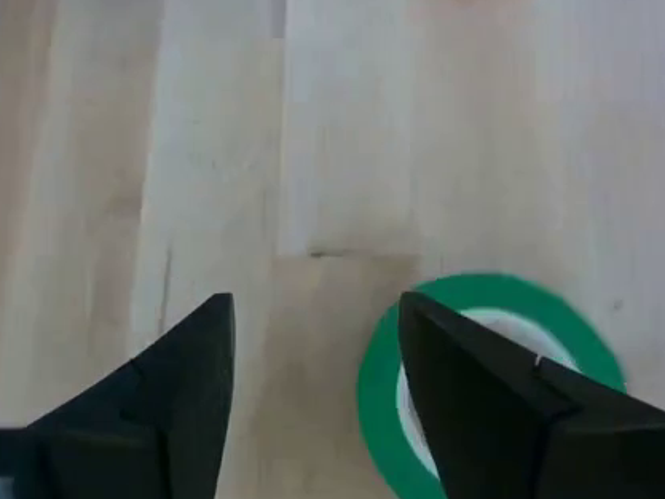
Query: Give me the depth of the point at [21, 337]. I need it in centimetres.
Result: 15.7
Query: What's the range from the camera to the point at [80, 198]? I need it in centimetres.
Result: 16.7
Query: Measure the point at [64, 150] to the point at [509, 216], straight line. I need it in centimetres.
Result: 14.8
